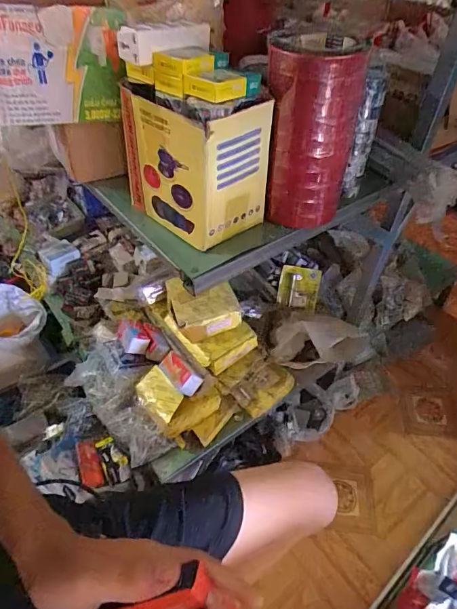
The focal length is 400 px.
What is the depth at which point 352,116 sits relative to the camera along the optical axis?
47.9 cm

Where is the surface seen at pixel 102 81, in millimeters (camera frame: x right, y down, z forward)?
(-175, -308, 550)

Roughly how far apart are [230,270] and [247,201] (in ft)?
0.32

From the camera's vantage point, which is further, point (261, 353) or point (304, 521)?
point (261, 353)

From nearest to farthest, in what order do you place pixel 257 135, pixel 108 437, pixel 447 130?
1. pixel 257 135
2. pixel 447 130
3. pixel 108 437

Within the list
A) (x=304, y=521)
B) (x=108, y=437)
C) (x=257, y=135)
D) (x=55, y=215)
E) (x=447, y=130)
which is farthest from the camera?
(x=55, y=215)

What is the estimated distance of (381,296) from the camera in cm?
114.0

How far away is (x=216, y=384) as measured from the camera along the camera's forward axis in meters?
0.92

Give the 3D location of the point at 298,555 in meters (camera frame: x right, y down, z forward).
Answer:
(0.167, 0.598, 0.946)

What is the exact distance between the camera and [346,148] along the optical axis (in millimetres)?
506

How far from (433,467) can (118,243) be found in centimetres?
114.2

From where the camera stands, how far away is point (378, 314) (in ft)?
3.81

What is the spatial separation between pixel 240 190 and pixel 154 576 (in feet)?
1.41

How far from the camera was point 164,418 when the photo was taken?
867 mm

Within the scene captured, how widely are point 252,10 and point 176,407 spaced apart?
0.81 m

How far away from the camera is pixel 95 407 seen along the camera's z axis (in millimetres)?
940

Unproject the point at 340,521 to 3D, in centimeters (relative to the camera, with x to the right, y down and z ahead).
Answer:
(27.6, 53.8, 98.3)

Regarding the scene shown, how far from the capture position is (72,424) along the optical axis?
0.98 metres

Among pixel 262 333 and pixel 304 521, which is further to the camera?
pixel 262 333

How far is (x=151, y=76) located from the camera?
1.564 feet

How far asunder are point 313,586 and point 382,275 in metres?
0.79

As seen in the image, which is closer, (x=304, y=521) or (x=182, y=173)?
(x=182, y=173)

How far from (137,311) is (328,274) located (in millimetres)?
559
